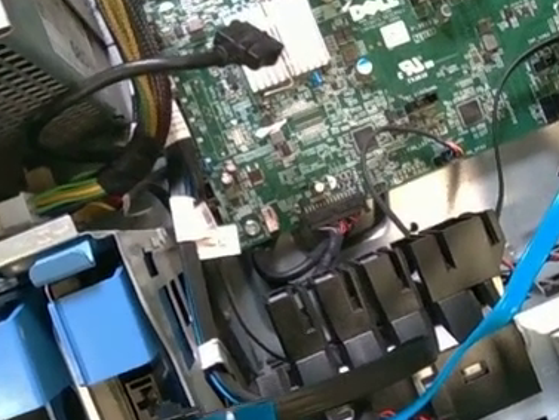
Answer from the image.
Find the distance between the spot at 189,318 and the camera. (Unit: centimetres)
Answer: 23.3 cm
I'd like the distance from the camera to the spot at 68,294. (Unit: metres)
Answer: 0.166 m
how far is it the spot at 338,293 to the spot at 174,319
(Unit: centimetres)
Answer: 6.8 cm
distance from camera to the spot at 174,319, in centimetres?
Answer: 20.2 cm
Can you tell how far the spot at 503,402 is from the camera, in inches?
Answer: 9.0 in
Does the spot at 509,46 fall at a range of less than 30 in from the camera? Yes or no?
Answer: yes
